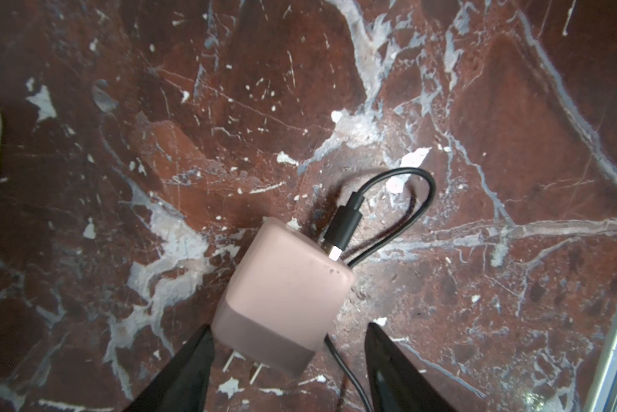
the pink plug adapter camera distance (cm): 8.7
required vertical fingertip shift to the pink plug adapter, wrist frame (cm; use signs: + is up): +1.7
